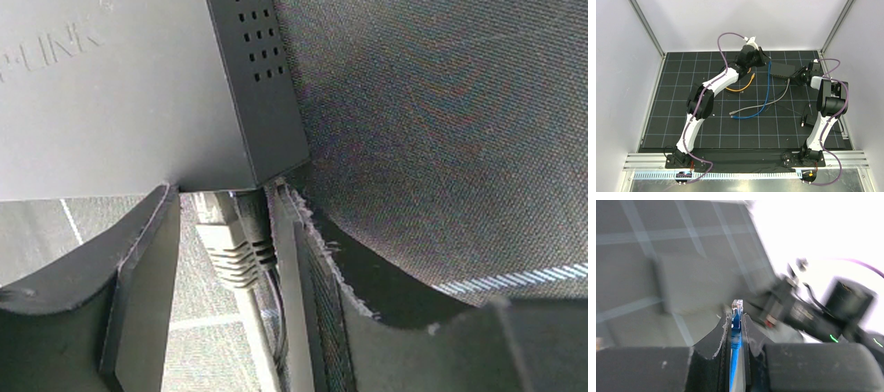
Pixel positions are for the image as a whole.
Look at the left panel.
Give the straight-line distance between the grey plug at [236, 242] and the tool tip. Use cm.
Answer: 1.2 cm in a straight line.
